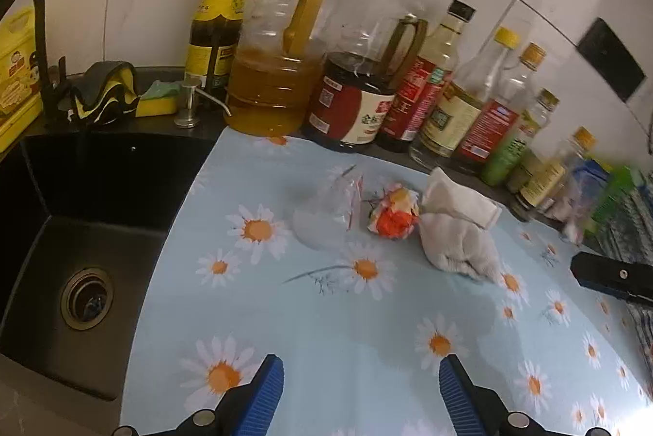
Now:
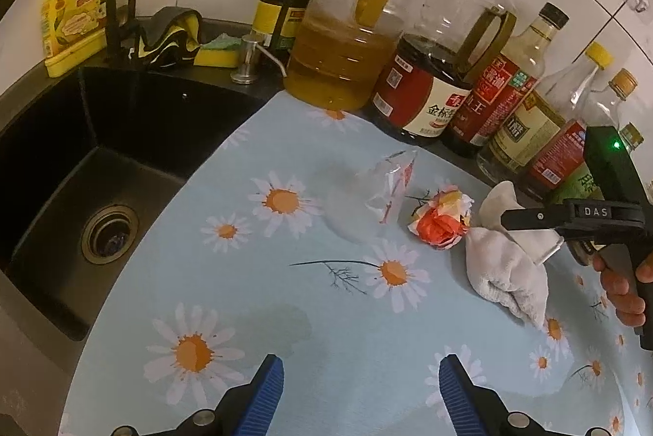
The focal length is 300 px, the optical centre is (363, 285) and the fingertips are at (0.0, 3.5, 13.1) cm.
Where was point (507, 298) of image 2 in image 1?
[464, 266]
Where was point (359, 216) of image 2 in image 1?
[327, 229]
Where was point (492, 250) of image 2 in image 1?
[442, 229]
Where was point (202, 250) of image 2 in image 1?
[202, 288]
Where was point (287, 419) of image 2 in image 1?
[317, 409]
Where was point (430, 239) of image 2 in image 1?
[389, 233]
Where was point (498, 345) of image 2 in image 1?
[466, 306]
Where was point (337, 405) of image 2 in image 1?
[351, 387]
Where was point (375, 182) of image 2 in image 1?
[336, 198]
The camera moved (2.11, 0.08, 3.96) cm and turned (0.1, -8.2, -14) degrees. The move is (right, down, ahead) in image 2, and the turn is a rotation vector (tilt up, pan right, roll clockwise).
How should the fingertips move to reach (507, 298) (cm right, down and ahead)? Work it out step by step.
Match in image 1: (464, 266)
Lens distortion: small
Corrected for the turn = (464, 266) rotated by (-0.1, 8.2, 14) degrees = (516, 297)
Shift in x = 516 - 507 = 9 px, too small to triangulate
Estimated depth ≈ 24.9 cm
Right of the camera ≈ 13.0 cm
Down from the camera ≈ 1.2 cm
Offset = (right, down, depth) - fingertips = (13.0, 1.2, 24.9) - (0.0, 3.5, 13.1) = (13.0, -2.3, 11.8) cm
Between the fingers? no
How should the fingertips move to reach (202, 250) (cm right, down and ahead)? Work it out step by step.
Match in image 1: (202, 288)
Lens distortion: noticeable, but triangulation still works here
Corrected for the turn = (202, 288) rotated by (-0.1, 8.2, 14) degrees = (257, 257)
Shift in x = 257 - 202 = 55 px
Pixels from centre = 257 - 363 = -106 px
Depth = (focal length × move right - pixels from centre × move ahead) / shift = (300 × 2.11 - (-106) × 3.96) / 55 = (633 - (-419.76)) / 55 = 1052.76 / 55 = 19.1 cm
Right of the camera ≈ -11.5 cm
Down from the camera ≈ -2.5 cm
Offset = (right, down, depth) - fingertips = (-11.5, -2.5, 19.1) - (0.0, 3.5, 13.1) = (-11.5, -6.0, 6.0) cm
Between the fingers? no
